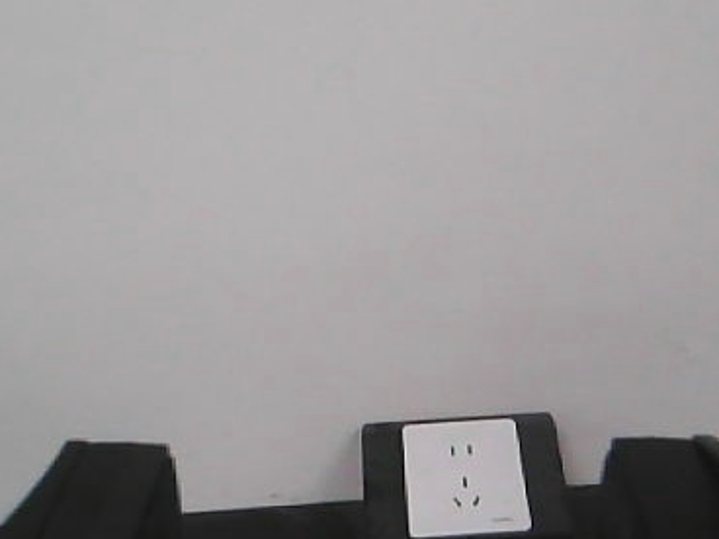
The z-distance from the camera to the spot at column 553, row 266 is 69cm.
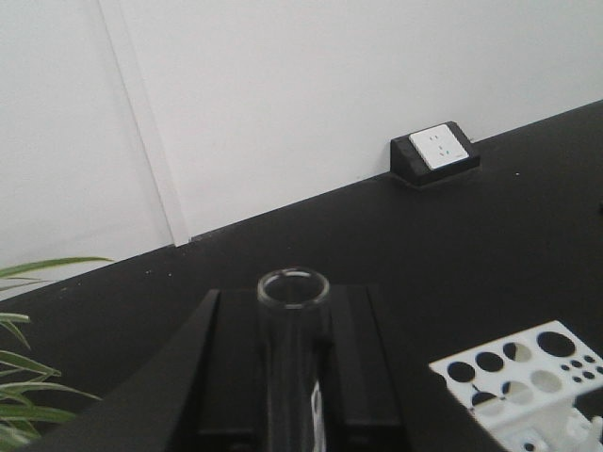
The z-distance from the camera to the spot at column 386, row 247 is 73cm.
